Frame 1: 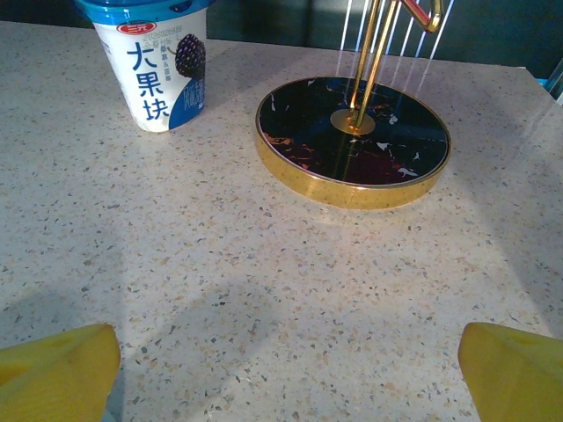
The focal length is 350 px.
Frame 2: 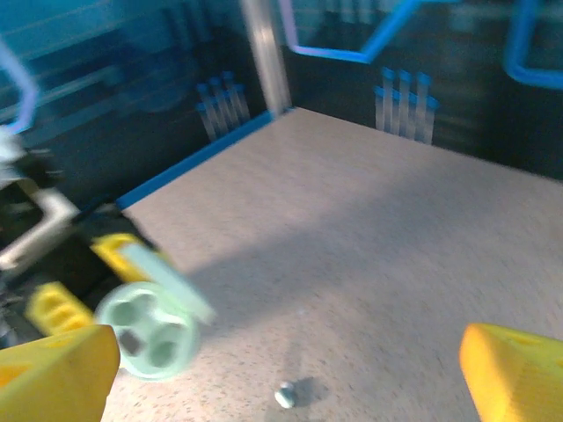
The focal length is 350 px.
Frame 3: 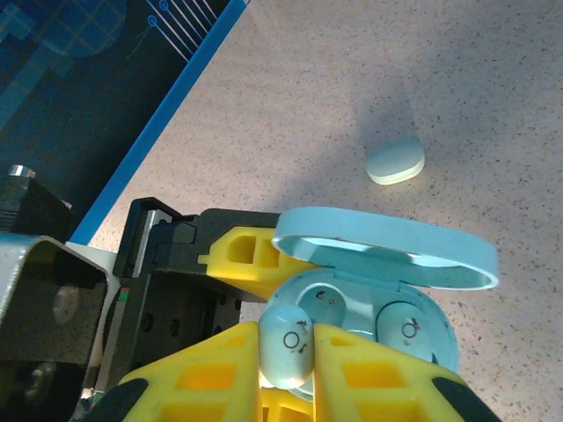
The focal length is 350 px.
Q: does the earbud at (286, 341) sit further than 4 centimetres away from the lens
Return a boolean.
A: true
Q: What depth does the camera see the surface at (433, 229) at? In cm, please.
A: 8.0
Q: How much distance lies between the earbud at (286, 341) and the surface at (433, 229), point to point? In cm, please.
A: 4.4
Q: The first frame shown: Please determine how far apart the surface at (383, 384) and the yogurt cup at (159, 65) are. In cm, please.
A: 23.9
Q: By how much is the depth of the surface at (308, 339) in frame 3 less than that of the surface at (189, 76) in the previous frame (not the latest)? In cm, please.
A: 68.5
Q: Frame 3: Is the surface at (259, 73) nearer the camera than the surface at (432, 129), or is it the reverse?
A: surface at (432, 129)
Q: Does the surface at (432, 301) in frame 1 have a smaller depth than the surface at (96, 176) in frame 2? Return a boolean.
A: true
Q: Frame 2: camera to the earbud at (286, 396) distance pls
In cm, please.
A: 35.8
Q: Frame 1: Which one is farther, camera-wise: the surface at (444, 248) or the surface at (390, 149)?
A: surface at (390, 149)
